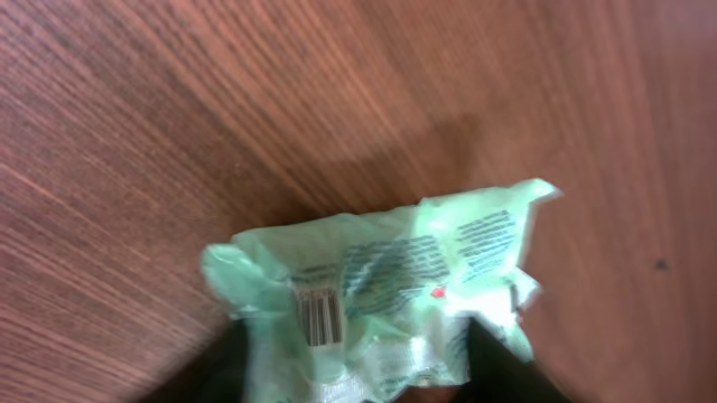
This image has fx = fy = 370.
<question>Set the gripper width for the printed barcode: how wide is it, in m?</question>
<answer>0.010 m</answer>
<question>How much distance separates the camera from the printed barcode, in m?</question>
<answer>0.100 m</answer>
